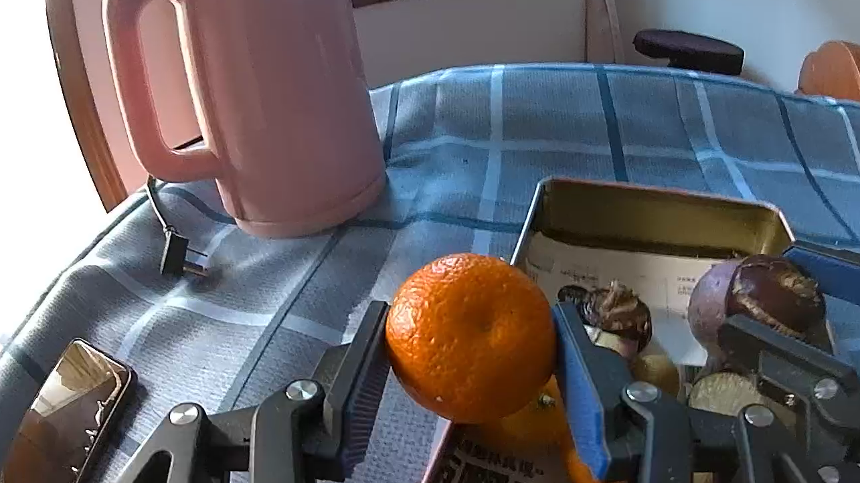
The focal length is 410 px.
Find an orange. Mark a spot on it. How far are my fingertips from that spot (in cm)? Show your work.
Where the fingertips would meet: pixel (466, 313), depth ~ 13.1 cm
Orange: pixel (469, 328), depth ~ 9.5 cm
Ahead = object depth - fingertip depth = 9.5 - 13.1 = -3.6 cm
Right of the fingertips ~ 0.1 cm
Down from the fingertips ~ -0.6 cm
Straight-line distance = sqrt(ahead**2 + right**2 + down**2) = sqrt((-3.6)**2 + 0.1**2 + (-0.6)**2) = 3.7 cm
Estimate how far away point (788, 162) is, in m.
0.308
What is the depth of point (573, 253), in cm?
24.1
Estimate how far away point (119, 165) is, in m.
0.675
